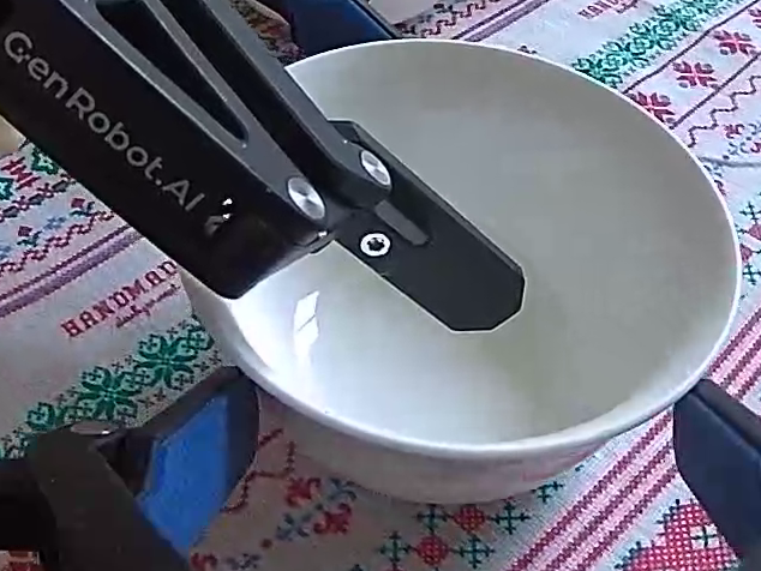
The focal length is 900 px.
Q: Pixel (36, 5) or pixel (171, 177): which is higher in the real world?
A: pixel (36, 5)
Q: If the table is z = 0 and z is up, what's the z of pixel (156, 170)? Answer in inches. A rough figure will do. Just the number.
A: 4
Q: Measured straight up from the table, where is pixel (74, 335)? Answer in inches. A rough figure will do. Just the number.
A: 0
